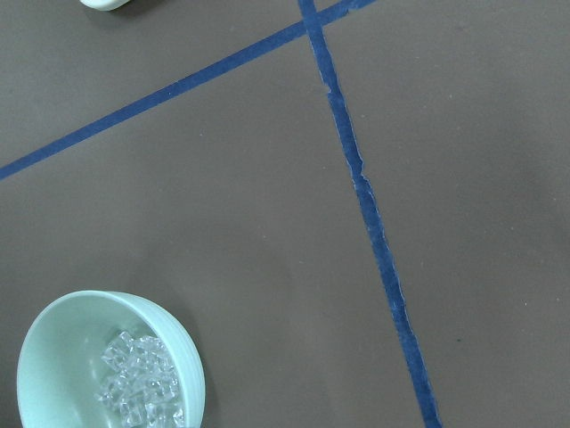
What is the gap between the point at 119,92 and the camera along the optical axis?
321mm

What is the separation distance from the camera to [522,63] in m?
0.23

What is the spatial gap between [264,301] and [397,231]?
100mm

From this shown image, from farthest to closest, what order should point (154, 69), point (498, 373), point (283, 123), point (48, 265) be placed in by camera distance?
point (48, 265) → point (154, 69) → point (283, 123) → point (498, 373)

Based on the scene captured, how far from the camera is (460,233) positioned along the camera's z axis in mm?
238

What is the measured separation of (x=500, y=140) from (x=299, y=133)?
0.390 ft

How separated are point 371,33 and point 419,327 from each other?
181 millimetres

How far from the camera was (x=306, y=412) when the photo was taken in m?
0.27

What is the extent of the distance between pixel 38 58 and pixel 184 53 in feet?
0.48

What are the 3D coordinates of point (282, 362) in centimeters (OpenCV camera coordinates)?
(-0.2, 10.0, 27.4)

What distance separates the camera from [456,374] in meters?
0.24

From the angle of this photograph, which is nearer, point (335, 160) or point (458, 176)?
point (458, 176)

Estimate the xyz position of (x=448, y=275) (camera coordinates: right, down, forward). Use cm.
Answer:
(9.4, 3.7, 24.0)

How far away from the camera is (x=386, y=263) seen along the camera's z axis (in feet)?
0.82

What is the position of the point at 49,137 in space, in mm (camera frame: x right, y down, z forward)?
(-199, -63, 345)

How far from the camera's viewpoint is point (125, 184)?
1.047 ft

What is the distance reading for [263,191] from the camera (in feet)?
0.92

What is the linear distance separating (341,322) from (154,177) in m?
0.17

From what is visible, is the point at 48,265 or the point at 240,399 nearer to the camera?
the point at 240,399

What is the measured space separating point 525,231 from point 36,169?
370 mm

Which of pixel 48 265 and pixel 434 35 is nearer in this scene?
pixel 434 35

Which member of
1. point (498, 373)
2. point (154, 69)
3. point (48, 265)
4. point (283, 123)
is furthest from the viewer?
point (48, 265)

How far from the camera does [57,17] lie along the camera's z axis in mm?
343
